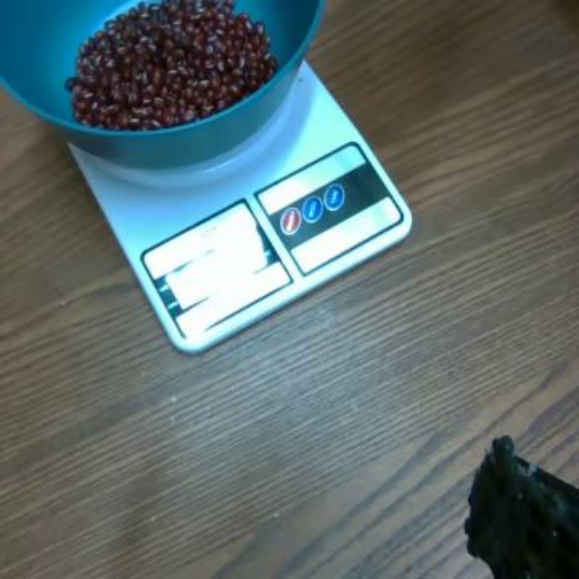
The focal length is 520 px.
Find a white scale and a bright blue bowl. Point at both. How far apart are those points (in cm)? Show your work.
White scale: at (256, 242), depth ≈ 29.2 cm
Bright blue bowl: at (153, 73), depth ≈ 29.2 cm
Gap across the image ≈ 11.1 cm
Depth gap = 29.2 - 29.2 = 0.0 cm
Total distance = √(gap across the image² + depth gap²) = √(11.1² + 0.0²) = 11.1 cm
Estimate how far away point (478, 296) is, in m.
0.293
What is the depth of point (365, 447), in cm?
27.3
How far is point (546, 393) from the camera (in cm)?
27.5
